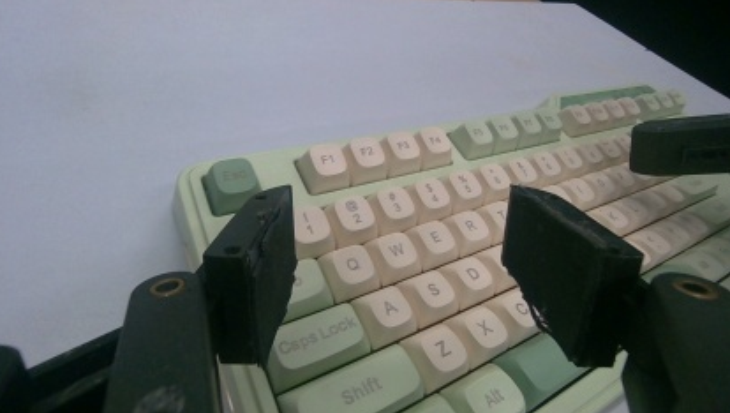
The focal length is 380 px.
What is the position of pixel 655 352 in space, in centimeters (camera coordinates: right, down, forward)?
(4.7, 2.3, 6.1)

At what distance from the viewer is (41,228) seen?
148 millimetres

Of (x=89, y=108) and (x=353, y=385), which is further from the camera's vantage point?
(x=89, y=108)

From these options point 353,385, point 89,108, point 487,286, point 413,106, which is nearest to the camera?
point 353,385

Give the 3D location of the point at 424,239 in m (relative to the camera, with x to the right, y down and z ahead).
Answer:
(0.023, 0.013, 0.148)

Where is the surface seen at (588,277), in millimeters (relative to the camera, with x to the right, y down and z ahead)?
(42, 13, 72)

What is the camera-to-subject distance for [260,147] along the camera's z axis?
207 millimetres

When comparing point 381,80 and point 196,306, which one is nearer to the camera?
point 196,306

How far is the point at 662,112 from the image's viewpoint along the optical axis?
27.8 centimetres

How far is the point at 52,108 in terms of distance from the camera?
0.190 metres

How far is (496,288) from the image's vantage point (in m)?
0.146

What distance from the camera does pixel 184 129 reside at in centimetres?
20.2

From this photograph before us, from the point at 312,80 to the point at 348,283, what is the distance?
17.7 centimetres

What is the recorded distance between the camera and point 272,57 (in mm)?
269

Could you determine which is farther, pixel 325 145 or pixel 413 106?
pixel 413 106

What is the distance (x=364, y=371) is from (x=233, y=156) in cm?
13.4

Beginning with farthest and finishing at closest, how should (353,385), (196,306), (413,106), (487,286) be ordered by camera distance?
(413,106) → (487,286) → (353,385) → (196,306)

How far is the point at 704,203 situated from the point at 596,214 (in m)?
0.086

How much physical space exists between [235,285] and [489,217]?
0.123 m

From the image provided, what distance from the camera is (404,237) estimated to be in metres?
0.146

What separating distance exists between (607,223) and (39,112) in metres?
0.283

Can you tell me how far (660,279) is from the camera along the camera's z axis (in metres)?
0.066

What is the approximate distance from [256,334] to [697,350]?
2.67 inches
